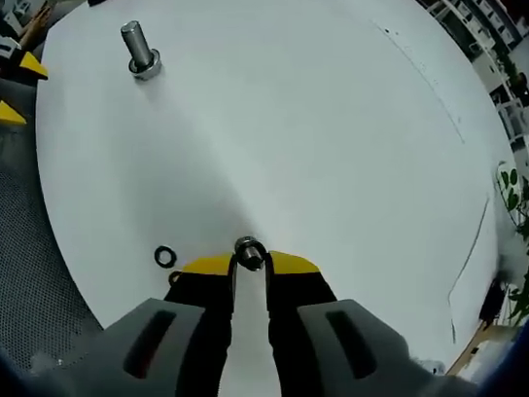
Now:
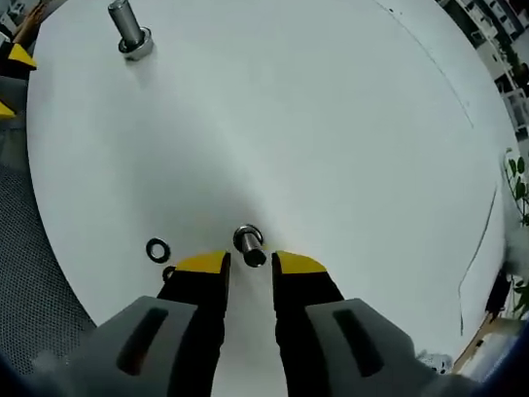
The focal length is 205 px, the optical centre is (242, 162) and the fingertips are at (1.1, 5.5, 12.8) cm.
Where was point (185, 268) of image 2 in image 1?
[193, 270]
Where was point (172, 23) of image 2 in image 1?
[178, 38]
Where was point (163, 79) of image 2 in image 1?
[171, 99]
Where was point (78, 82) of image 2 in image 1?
[87, 94]
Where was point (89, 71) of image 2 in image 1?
[99, 85]
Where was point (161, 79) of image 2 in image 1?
[169, 99]
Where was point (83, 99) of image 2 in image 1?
[93, 112]
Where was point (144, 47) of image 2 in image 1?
[153, 68]
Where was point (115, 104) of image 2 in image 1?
[125, 120]
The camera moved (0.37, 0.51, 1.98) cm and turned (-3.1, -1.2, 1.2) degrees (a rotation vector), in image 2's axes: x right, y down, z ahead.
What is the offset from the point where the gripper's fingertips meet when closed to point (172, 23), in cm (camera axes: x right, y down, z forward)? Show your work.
Match in image 1: (178, 38)
Lens distortion: too large to triangulate
Depth by eye ≈ 18.3 cm
Right of the camera ≈ -8.0 cm
Down from the camera ≈ -15.7 cm
Offset = (right, down, depth) - fingertips = (-8.0, -15.7, 18.3) - (1.1, 5.5, 12.8) = (-9.1, -21.2, 5.5) cm
If I closed now, would that point be between the fingertips? no
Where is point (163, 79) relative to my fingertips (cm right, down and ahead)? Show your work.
Match in image 1: (171, 99)
Lens distortion: too large to triangulate
Depth by eye ≈ 16.4 cm
Right of the camera ≈ -7.1 cm
Down from the camera ≈ -7.5 cm
Offset = (right, down, depth) - fingertips = (-7.1, -7.5, 16.4) - (1.1, 5.5, 12.8) = (-8.2, -13.0, 3.6) cm
If I closed now, would that point be between the fingertips? no
